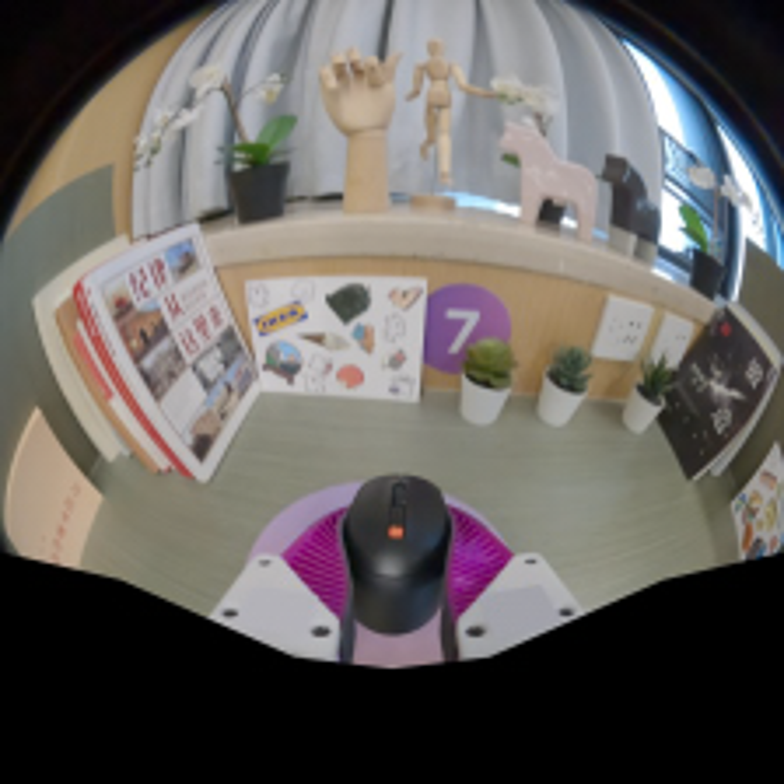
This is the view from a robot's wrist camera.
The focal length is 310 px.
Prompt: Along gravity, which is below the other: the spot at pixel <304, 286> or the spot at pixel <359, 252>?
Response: the spot at pixel <304, 286>

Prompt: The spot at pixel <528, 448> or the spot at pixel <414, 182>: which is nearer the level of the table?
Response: the spot at pixel <528, 448>

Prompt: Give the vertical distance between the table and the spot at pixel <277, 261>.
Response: roughly 17.0cm

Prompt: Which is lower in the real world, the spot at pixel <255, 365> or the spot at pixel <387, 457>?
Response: the spot at pixel <387, 457>

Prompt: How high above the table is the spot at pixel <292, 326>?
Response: roughly 9.3cm

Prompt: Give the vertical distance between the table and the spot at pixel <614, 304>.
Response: roughly 15.5cm

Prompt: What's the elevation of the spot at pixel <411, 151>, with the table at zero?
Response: roughly 32.0cm

